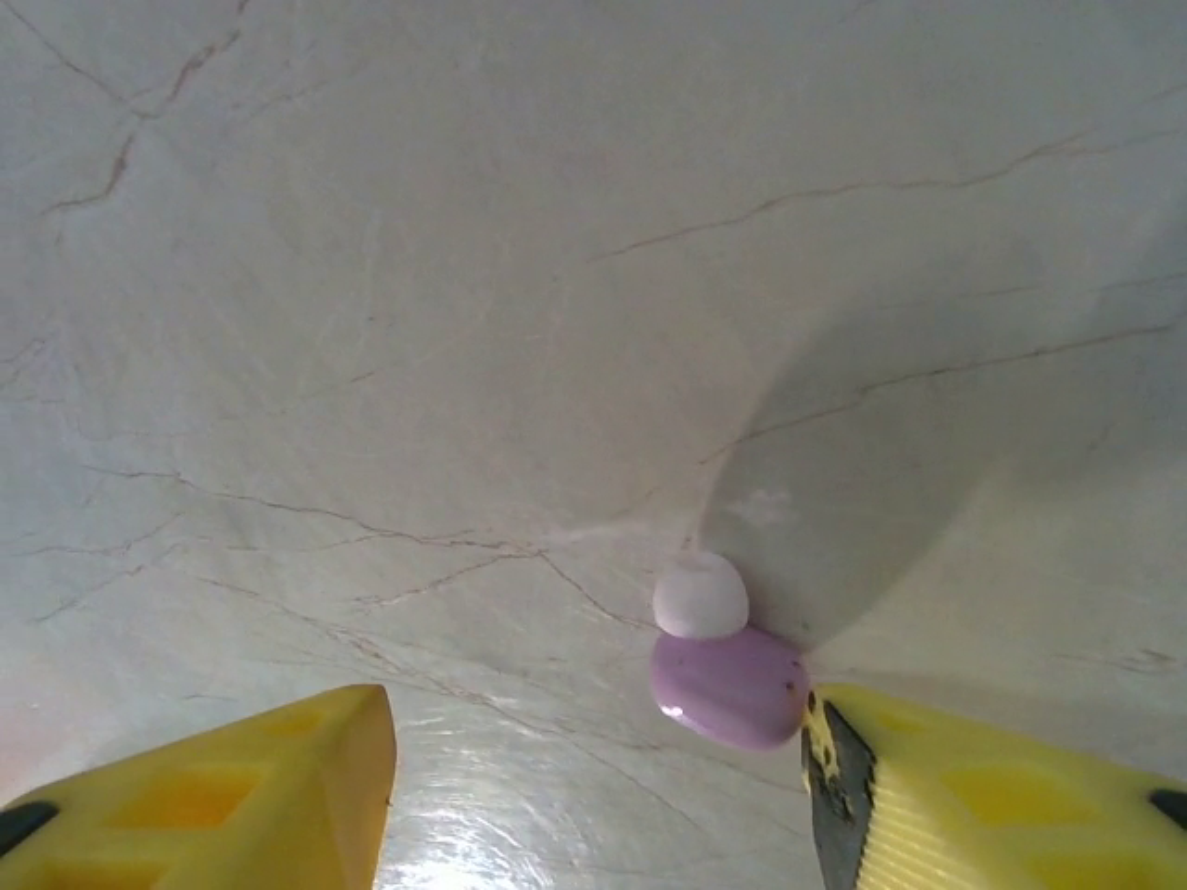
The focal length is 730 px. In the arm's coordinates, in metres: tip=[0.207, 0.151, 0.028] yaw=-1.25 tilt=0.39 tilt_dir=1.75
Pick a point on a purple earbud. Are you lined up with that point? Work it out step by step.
Purple earbud: pixel (727, 683)
Going straight down, the gripper lands at: (646, 630)
Error right in the picture ≈ 0.014 m
Error up in the picture ≈ 0.002 m
Picture right, in the arm's axes = (cos(yaw), sin(yaw)) = (cos(-1.25), sin(-1.25)) = (0.315, -0.949)
Picture up, in the arm's axes = (-sin(yaw), cos(yaw)) = (0.949, 0.315)
Move = error right × picture right + error up × picture up = 0.014 × (0.315, -0.949) + 0.002 × (0.949, 0.315) = (0.006, -0.013) m
New position = tip + move = (0.207, 0.151) + (0.006, -0.013) = (0.213, 0.138) m
Distance to move = √(0.006² + (-0.013)²) = 0.014 m
Lined up (within 0.02 m)? 0.014 < 0.02, so yes
